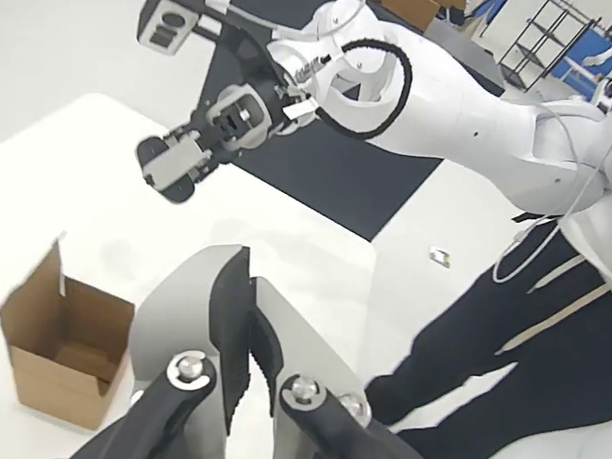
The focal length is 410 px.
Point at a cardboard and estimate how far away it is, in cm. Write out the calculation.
Location: (67, 330)
Edge pixels: (20, 401), (108, 294)
Span in pixels = √((108 − 20)² + (401 − 294)²) = 139 px
Physical span ≈ 13.1 cm
Distance from the camera = focal length × physical span / span in pixels = 410 × 13.1 / 139 = 38.6 cm
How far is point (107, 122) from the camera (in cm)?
68.5
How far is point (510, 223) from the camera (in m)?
2.766
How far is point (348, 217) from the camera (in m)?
1.390
